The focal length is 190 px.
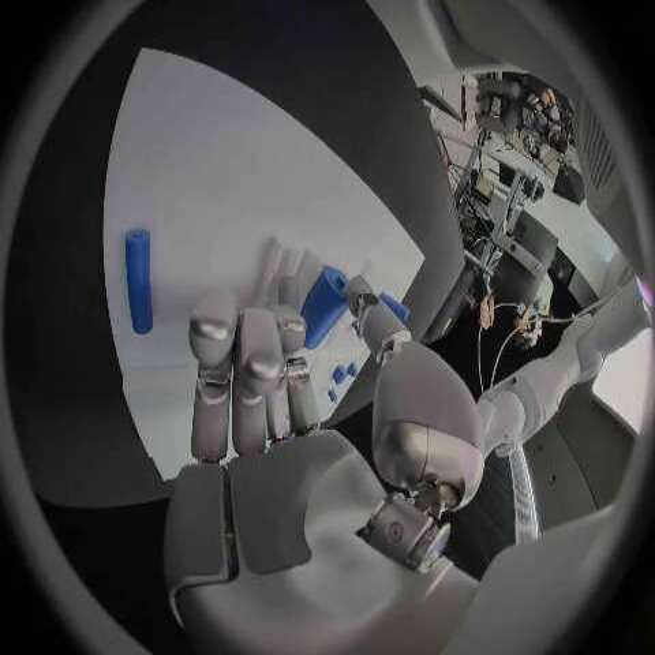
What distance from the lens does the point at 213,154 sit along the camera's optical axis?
0.071 meters

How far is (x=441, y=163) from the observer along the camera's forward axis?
17.6cm

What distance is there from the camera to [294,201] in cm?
11.4

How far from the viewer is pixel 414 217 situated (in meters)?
0.209

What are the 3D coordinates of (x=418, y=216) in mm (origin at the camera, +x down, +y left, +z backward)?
(-120, -130, -212)

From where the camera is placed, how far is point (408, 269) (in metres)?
0.268

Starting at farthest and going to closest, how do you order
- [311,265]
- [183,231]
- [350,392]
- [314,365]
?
[350,392] > [314,365] > [311,265] > [183,231]

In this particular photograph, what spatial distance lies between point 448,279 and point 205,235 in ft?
1.985

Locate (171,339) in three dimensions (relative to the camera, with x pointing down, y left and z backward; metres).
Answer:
(0.007, 0.113, -0.109)

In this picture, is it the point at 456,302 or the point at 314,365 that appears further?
the point at 456,302

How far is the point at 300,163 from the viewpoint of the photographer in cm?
10.1

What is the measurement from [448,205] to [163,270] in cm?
37.6

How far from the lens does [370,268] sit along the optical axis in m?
0.203

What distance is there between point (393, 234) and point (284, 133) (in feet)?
0.506

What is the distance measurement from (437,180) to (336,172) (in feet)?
0.585

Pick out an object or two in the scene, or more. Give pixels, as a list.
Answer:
- long blue peg (139, 280)

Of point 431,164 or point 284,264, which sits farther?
point 431,164

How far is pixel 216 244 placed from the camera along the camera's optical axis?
99mm
